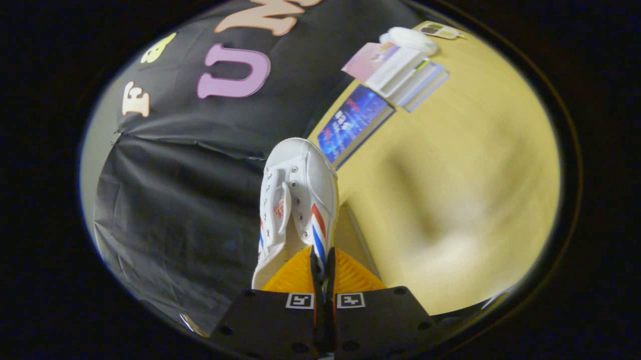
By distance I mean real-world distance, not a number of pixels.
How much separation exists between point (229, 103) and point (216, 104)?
0.066 meters

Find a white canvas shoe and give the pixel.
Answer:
[296, 200]

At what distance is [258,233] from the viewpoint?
2.251 feet

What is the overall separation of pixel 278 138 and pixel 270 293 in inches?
33.84

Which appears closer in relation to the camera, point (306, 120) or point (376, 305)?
point (376, 305)

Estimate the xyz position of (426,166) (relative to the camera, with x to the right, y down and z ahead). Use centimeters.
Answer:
(18.7, -4.2, 25.9)

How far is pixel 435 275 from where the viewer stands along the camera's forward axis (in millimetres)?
196

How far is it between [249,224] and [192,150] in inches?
22.82

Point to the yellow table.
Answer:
[475, 175]

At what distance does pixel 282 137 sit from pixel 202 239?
2.305 feet

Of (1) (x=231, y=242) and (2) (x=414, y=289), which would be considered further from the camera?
(1) (x=231, y=242)

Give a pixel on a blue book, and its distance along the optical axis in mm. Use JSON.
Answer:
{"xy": [352, 125], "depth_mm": 399}

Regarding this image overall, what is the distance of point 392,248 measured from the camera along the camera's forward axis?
0.957ft

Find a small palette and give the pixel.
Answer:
(438, 31)

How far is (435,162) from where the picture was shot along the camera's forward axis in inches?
9.56

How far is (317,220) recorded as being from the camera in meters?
0.129

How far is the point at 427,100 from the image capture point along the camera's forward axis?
0.247 metres

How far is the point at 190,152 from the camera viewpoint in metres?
0.661

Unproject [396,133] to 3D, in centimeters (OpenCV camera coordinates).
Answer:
(15.7, -13.4, 31.8)

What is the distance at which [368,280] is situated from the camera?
0.083 m

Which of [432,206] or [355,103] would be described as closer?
[432,206]
